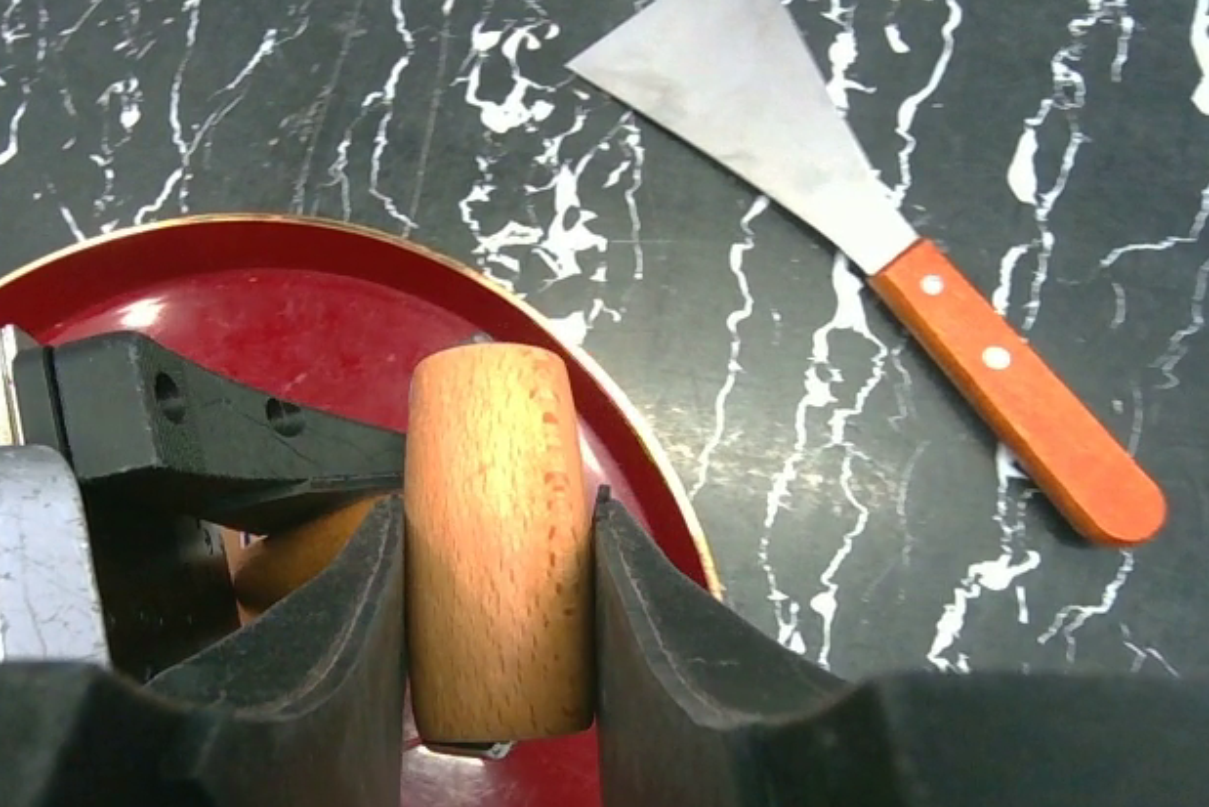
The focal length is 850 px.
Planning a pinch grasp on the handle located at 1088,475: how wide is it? 26 millimetres.
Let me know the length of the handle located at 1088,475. 114 millimetres.
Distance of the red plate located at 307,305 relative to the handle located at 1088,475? 256 millimetres.
